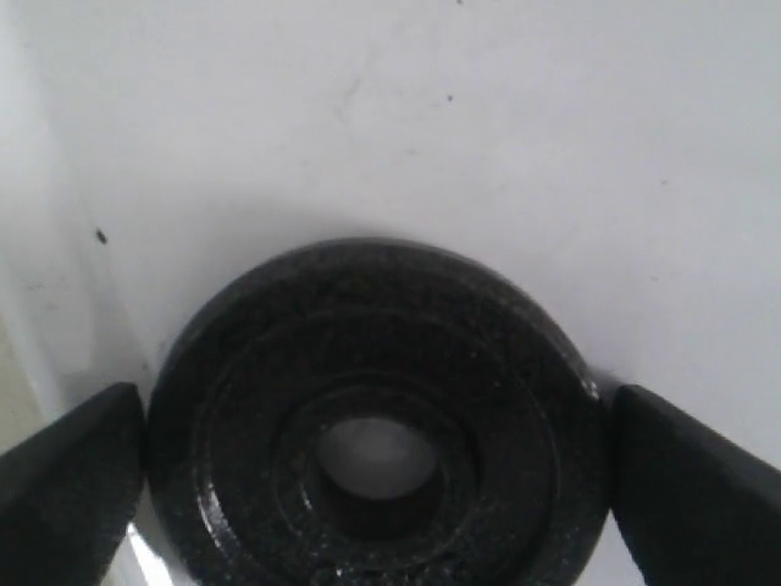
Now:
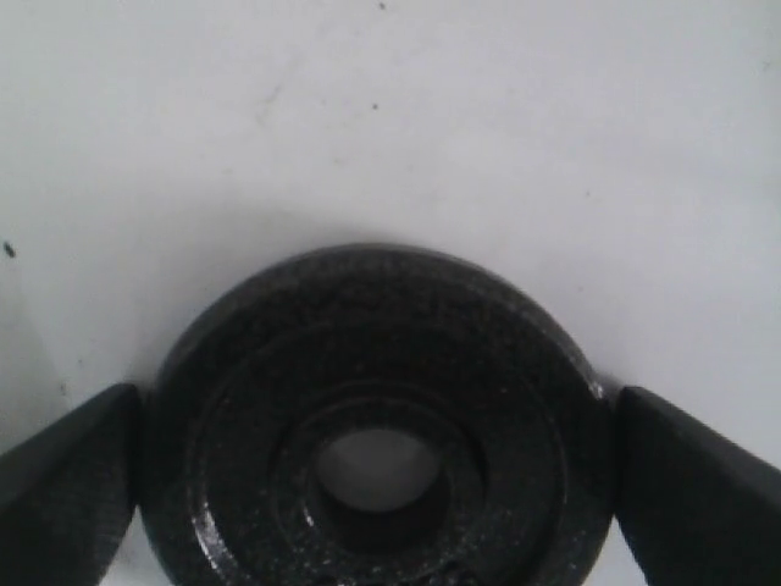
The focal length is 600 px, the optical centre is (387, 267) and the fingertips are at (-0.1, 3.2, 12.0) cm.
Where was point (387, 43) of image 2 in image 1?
[461, 43]
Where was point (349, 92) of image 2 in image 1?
[422, 89]
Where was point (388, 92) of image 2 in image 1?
[459, 87]
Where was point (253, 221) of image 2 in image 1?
[325, 214]
